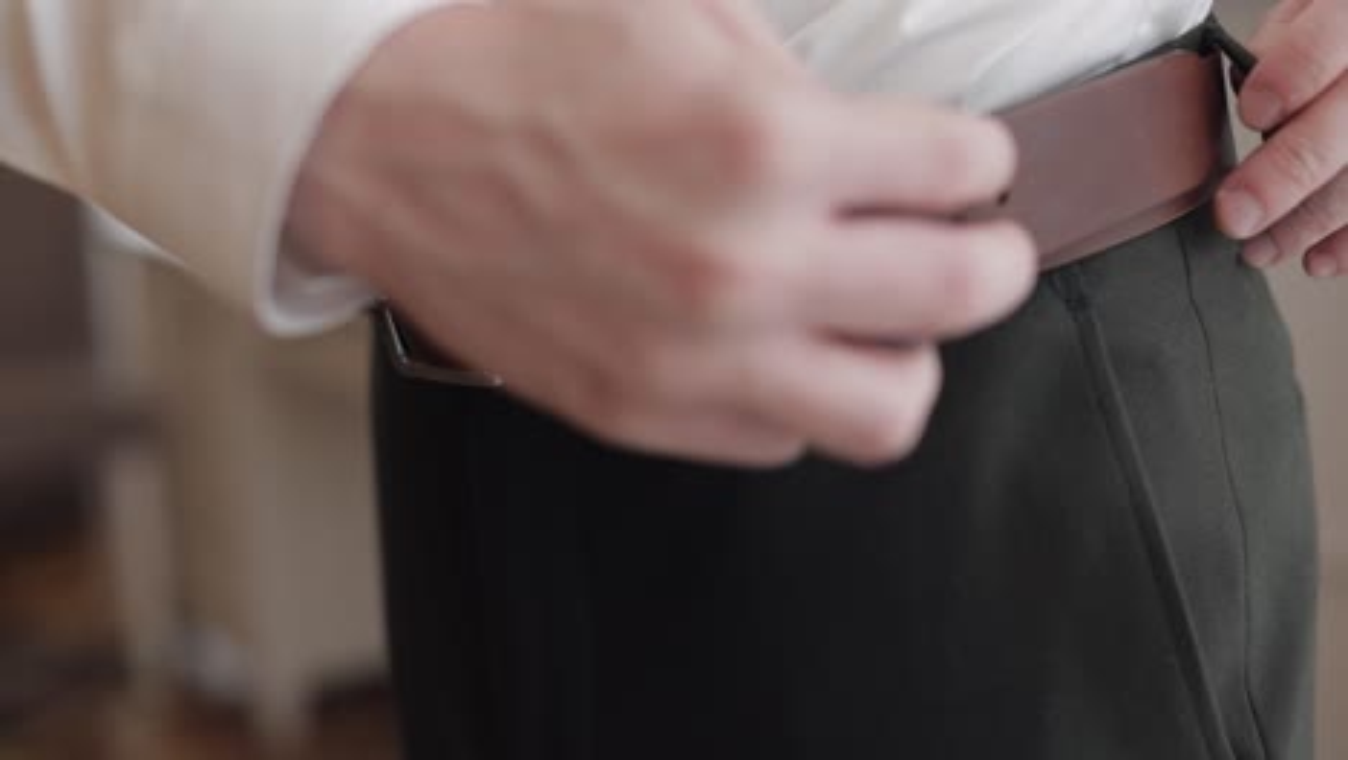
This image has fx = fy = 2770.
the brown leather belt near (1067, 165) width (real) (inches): 1.4
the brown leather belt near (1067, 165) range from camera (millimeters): 636
